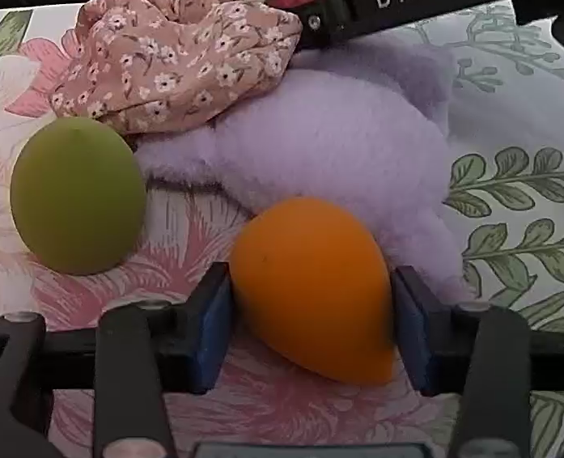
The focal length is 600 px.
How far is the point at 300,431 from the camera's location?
0.494ft

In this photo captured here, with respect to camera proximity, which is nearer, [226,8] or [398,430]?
[398,430]

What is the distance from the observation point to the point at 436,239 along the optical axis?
17.3 cm

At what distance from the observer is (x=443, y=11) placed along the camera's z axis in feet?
0.477

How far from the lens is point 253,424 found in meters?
0.150

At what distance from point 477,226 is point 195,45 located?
11.3 cm

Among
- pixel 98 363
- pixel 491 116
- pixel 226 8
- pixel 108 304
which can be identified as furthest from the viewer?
pixel 491 116

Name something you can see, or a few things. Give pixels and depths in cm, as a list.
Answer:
- orange egg-shaped sponge (314, 287): 13.4 cm
- crumpled floral cloth (180, 57): 17.8 cm
- lilac plush toy (342, 142): 17.3 cm
- green sponge (79, 196): 15.4 cm

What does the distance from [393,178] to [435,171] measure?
0.019 metres

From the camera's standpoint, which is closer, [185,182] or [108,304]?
[108,304]

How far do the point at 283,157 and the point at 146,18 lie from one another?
7.1cm

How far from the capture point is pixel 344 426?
6.01 inches

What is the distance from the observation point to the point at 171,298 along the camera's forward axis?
0.562ft

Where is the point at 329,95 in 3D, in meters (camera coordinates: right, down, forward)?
(0.015, -0.041, 0.182)

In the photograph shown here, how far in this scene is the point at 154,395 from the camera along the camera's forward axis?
0.256 feet

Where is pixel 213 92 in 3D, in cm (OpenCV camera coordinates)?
(-2.0, -4.0, 17.3)

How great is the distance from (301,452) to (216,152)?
0.126m

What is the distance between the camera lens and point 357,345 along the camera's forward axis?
0.453 feet
